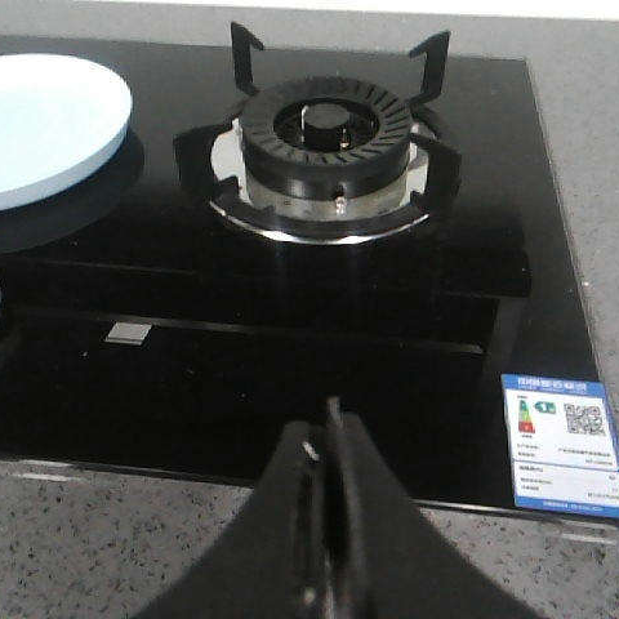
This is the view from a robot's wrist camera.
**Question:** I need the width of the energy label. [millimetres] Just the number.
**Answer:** 47

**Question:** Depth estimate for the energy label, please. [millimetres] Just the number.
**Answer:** 270

